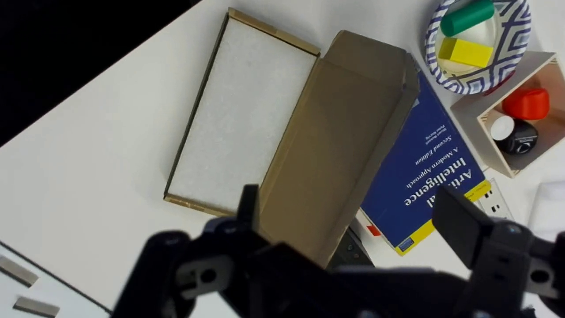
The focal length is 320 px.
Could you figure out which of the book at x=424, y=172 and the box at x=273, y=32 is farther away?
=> My answer is the book.
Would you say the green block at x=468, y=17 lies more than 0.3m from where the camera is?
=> yes
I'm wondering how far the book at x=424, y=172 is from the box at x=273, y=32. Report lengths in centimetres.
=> Close to 30.4cm.
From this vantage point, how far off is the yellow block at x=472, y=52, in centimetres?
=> Its depth is about 46.7cm.
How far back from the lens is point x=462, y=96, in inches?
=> Close to 20.1in.
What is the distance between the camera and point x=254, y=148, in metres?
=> The camera is 0.474m from point x=254, y=148.
